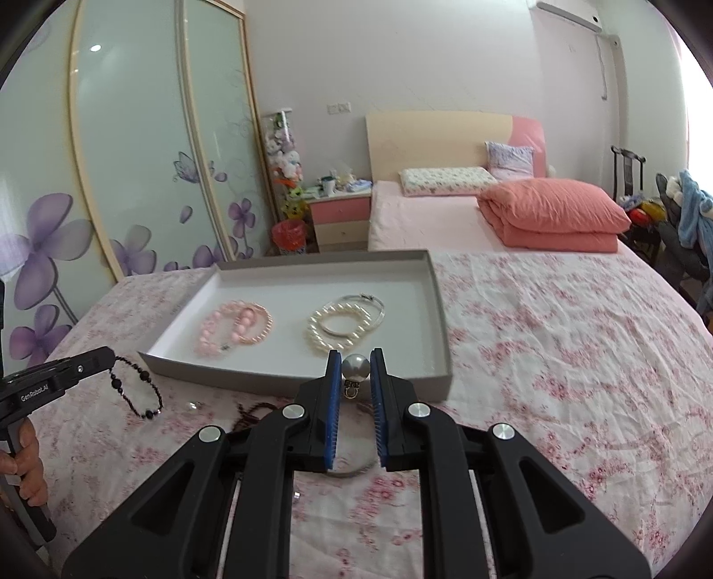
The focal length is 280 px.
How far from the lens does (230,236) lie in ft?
5.369

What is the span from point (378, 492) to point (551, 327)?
24.1 cm

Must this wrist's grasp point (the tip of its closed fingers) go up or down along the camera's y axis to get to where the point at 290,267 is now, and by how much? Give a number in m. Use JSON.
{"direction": "up", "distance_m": 0.067}

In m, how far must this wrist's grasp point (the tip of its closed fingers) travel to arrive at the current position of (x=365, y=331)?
0.149

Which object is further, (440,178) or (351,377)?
(440,178)

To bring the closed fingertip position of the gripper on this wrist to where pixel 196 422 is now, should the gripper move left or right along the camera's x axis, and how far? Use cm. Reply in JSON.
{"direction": "left", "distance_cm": 14.9}

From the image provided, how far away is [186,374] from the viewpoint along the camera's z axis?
0.754 ft

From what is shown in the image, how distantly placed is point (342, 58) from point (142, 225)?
1.850m

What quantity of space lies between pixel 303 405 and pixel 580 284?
401mm

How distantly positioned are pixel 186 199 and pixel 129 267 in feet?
1.763

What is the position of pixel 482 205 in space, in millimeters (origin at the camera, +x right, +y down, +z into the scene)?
(697, -461, 1352)

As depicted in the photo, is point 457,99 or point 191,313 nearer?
point 191,313

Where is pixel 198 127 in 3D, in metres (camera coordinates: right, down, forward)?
(-0.901, -0.925, 1.176)

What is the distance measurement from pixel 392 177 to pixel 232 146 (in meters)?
1.225

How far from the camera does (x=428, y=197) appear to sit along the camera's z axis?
5.324 feet

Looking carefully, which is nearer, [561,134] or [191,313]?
[191,313]

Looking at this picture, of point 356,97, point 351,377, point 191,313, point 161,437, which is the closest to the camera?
point 351,377

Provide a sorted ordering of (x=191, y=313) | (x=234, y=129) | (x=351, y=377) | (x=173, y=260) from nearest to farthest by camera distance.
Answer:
(x=351, y=377), (x=191, y=313), (x=173, y=260), (x=234, y=129)

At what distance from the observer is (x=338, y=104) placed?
1.807 metres

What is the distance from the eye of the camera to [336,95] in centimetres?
176.4

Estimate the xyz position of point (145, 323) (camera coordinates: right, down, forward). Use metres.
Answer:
(-0.337, 0.054, 0.345)

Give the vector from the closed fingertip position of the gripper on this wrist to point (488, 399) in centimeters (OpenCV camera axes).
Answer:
(10.7, 5.4, 6.4)

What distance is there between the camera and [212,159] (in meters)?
1.398

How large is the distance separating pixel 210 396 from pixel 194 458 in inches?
8.42

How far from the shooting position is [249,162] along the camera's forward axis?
1.845 metres

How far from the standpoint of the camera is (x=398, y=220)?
137.3cm

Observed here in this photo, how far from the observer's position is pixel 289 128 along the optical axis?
1.872 metres
